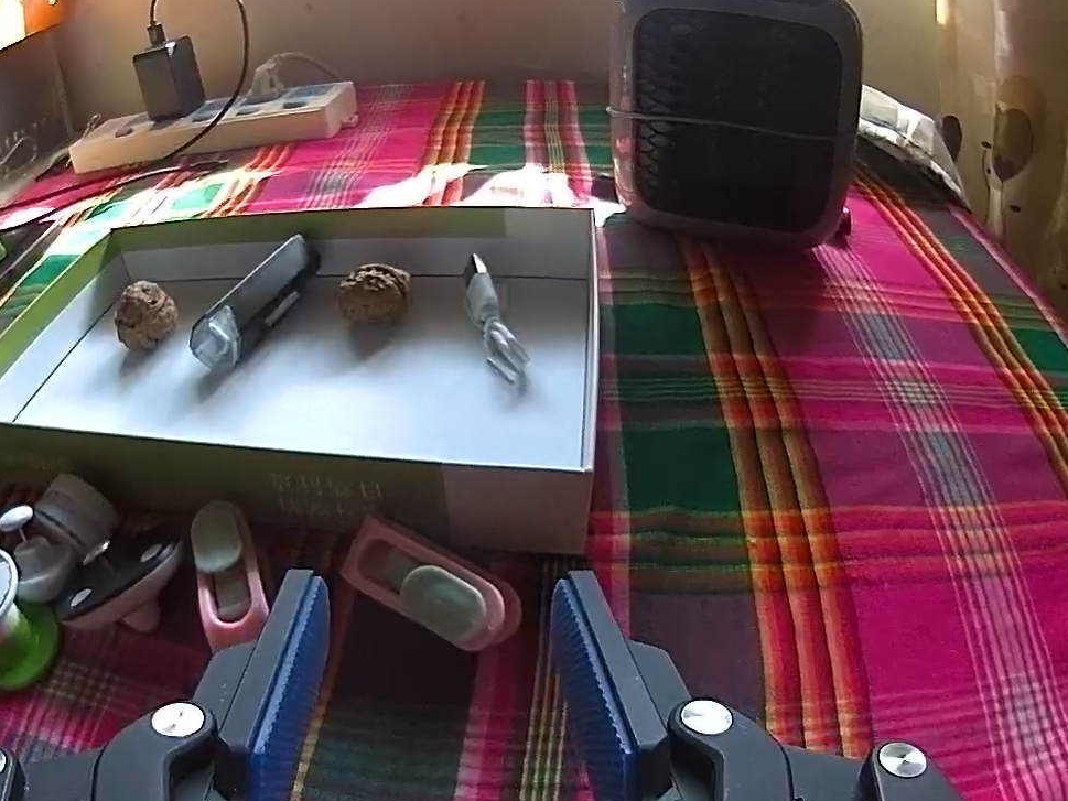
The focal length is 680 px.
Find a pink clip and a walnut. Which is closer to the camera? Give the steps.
Pink clip: at (386, 552), depth ≈ 17.2 cm
Walnut: at (374, 298), depth ≈ 26.1 cm
Compare the depths: 17.2 < 26.1
Closer to the camera: pink clip
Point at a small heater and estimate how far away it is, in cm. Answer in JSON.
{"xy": [735, 69], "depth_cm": 24.2}
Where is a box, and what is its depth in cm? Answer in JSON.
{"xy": [337, 422], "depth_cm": 23.9}
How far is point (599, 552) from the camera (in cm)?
18.7
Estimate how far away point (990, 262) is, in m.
0.283
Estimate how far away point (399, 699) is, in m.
0.163
